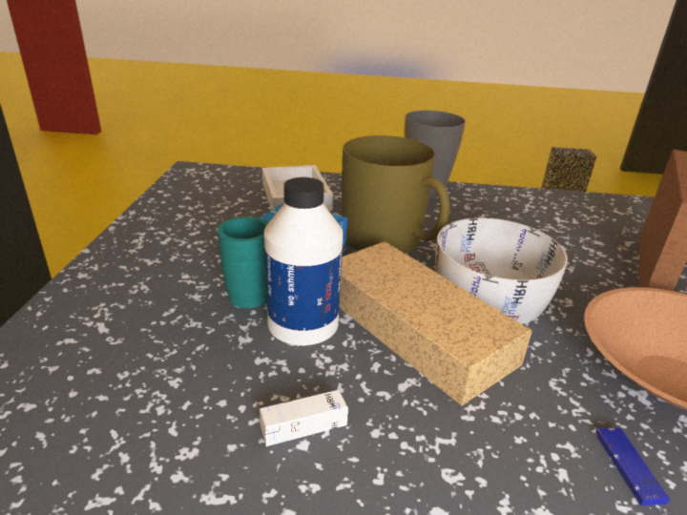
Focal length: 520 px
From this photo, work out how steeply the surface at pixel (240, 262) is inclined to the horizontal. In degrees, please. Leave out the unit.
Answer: 88
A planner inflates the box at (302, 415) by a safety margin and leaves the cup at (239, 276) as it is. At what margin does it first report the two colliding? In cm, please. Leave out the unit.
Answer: 13.2
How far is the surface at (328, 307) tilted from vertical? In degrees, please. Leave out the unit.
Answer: 0
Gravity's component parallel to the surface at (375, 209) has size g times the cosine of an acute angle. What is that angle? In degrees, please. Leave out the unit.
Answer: 2
